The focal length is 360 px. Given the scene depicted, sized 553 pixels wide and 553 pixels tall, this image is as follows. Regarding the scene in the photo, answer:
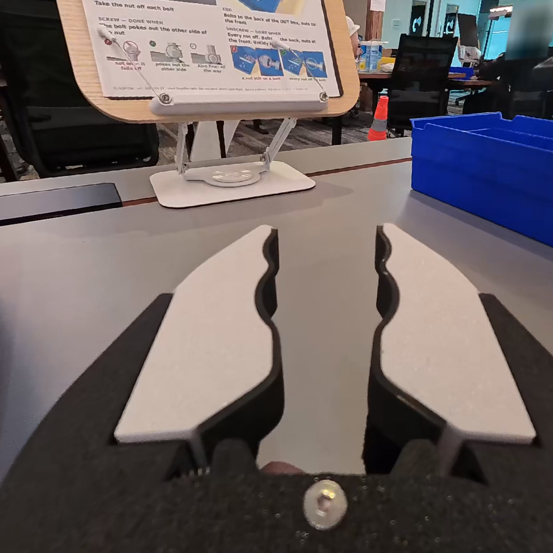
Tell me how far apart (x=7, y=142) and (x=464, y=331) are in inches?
157.48

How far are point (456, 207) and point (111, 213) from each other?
0.449 m

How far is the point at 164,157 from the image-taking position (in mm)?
3479

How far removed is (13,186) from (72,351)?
0.423 meters

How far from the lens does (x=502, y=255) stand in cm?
35.0

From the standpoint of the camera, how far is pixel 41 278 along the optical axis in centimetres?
35.5

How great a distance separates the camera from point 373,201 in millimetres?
490

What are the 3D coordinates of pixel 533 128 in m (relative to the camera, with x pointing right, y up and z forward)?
(0.409, 0.235, 0.501)

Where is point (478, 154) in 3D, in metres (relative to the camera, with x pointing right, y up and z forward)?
(0.247, 0.149, 0.395)

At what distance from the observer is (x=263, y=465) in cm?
19.1

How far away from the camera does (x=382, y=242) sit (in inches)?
4.53

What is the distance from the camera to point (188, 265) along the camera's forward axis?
0.364 m

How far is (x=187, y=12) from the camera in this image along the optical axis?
41.3cm

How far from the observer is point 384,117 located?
5.956 ft

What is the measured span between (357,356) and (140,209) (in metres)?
0.359

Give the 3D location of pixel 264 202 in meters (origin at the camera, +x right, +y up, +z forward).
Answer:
(-0.012, 0.105, 0.500)
